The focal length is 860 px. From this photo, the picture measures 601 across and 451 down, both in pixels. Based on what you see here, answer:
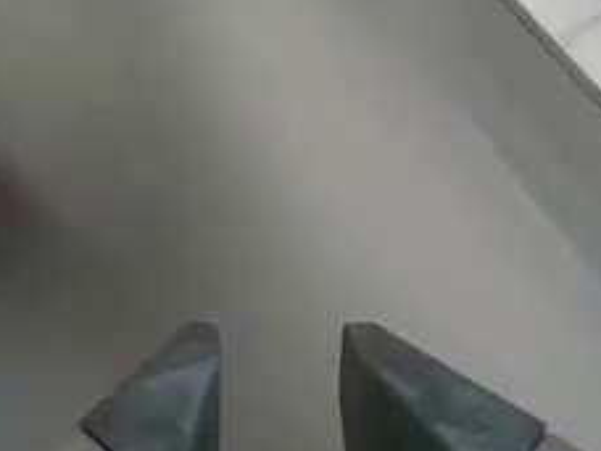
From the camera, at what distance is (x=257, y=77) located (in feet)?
0.988

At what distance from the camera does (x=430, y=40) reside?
29.3cm

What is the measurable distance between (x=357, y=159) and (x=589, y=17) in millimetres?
86

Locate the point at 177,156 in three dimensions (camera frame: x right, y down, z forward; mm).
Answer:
(-43, -24, 297)

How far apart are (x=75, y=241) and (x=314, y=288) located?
86mm

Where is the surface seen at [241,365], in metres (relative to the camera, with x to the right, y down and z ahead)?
(-0.019, 0.044, 0.273)

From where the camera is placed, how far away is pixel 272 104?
0.296 meters

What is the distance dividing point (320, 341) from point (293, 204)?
4.6 cm

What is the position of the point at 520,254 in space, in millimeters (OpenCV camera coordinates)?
(65, 8, 268)

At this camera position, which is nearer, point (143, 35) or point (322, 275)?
point (322, 275)

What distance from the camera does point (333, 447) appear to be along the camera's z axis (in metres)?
0.262

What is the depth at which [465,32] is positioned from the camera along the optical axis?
0.292 metres

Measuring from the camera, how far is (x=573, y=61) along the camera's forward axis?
0.281m

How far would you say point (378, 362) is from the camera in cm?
9.4

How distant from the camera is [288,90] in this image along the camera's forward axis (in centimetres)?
29.7

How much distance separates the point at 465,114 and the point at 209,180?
8.7 cm

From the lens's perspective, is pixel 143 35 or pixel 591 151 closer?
pixel 591 151

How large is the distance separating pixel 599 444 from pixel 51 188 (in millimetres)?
195

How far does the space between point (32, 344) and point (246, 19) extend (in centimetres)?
13.8

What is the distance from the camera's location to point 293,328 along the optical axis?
0.895ft
